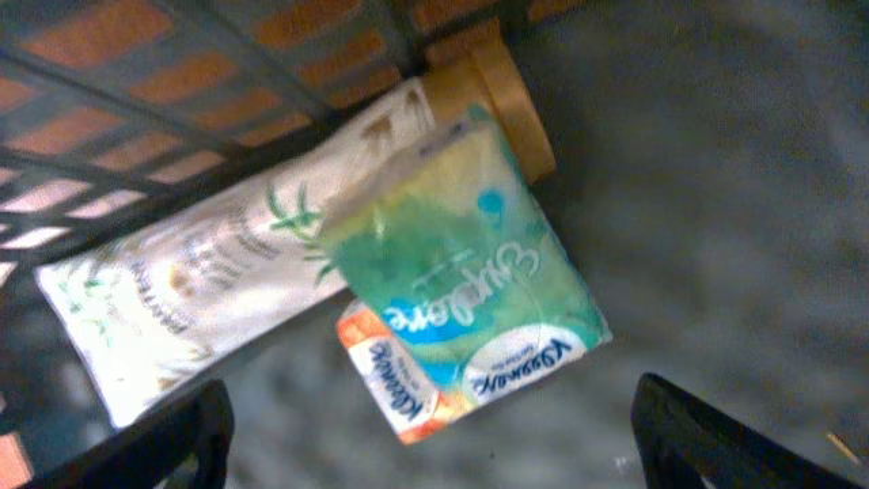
Would a 4 centimetres advance of the TCP along its approach vector fall short of the packet at (441, 246)? (yes/no)
Answer: no
